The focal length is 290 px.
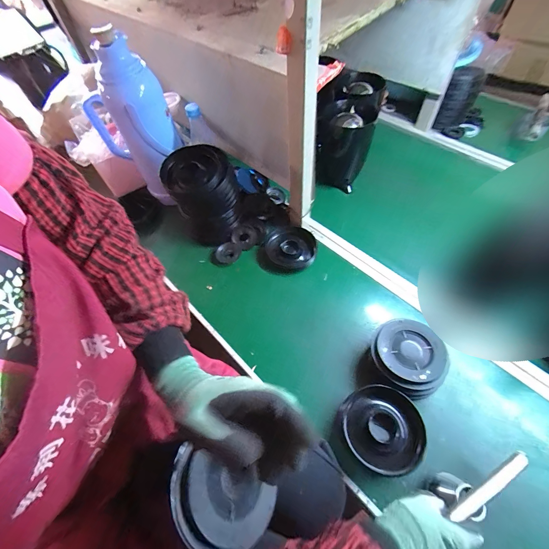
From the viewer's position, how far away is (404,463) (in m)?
0.42

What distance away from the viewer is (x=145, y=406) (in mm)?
393

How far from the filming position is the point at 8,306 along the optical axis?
19.1cm

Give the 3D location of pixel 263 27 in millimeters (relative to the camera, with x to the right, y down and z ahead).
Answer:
(-26, -566, 658)

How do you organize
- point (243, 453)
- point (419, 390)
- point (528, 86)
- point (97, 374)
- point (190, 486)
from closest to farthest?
point (243, 453), point (190, 486), point (97, 374), point (419, 390), point (528, 86)

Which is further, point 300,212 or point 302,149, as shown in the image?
point 300,212

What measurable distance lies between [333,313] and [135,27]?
95.8 cm

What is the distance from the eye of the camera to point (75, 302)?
0.26 meters

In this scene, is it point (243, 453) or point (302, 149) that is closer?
point (243, 453)

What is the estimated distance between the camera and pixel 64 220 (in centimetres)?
30.3

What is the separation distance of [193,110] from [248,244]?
32.1cm

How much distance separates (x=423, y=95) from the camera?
83.4cm

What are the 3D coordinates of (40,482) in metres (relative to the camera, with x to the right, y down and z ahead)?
(-0.204, 0.181, 0.251)

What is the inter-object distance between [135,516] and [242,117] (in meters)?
0.73

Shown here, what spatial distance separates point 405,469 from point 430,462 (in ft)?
0.21

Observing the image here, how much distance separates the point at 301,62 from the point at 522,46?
1162mm

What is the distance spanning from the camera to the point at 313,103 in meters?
0.49

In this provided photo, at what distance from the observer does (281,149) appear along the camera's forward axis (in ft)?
2.02

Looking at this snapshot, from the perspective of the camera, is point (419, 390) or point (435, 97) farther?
point (435, 97)

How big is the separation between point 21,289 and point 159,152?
568 millimetres

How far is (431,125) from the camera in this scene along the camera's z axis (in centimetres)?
93.4

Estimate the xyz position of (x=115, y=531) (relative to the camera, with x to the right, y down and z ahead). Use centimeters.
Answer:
(-17.9, 29.0, 32.5)

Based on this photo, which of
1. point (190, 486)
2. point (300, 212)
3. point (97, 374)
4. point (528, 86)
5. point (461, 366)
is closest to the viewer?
point (190, 486)
